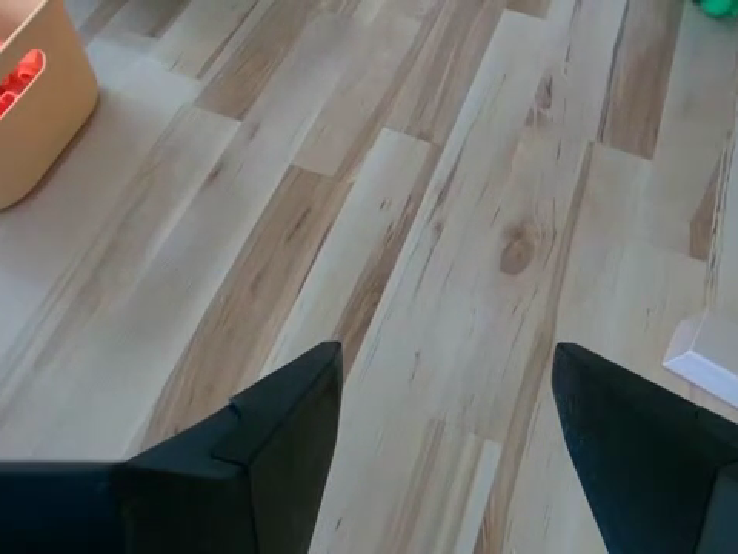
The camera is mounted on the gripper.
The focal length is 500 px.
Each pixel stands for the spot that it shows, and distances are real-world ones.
The distance separating the point at (163, 337) and the point at (595, 339) is roughly 9.4 inches.
From where the picture was taken, the point at (661, 76) is about 13.6 inches away.
The estimated depth of the point at (595, 339) from the camera is 10.6 inches.
Looking through the camera, the point at (417, 54) is about 14.2 inches away.
In camera coordinates, the point at (29, 114) has a depth of 11.5 inches.
Depth-wise, of the point at (163, 337) and the point at (557, 511), the nearer is the point at (557, 511).
The distance from the camera to the point at (558, 317) is 10.8 inches.
